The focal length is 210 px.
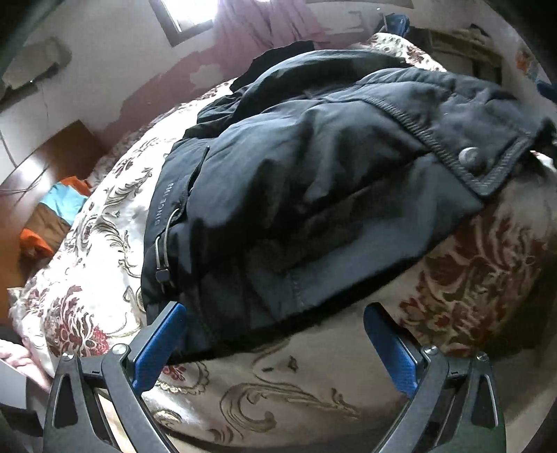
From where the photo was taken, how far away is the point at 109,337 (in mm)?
160

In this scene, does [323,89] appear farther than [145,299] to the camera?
Yes

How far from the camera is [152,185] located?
26.7cm

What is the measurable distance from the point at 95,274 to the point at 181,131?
358 millimetres

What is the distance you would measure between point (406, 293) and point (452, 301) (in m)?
0.04

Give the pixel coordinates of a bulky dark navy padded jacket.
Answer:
[313, 195]

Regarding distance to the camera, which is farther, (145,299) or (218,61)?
(218,61)

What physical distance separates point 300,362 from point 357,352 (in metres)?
0.04

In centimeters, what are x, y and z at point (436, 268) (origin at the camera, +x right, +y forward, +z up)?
(11.7, 12.2, -1.9)

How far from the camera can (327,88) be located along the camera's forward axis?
0.21 metres

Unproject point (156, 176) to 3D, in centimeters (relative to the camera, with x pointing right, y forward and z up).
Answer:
(-17.7, 27.5, 9.8)

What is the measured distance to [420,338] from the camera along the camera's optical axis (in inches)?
4.86

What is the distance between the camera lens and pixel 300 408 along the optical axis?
0.418 ft

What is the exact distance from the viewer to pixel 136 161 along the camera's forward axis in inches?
12.86

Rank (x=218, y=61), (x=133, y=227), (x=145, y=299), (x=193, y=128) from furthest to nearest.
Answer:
1. (x=218, y=61)
2. (x=193, y=128)
3. (x=133, y=227)
4. (x=145, y=299)

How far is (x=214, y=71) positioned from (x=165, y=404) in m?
1.56

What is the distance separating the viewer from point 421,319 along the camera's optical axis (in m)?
0.12

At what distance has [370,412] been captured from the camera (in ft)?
0.38
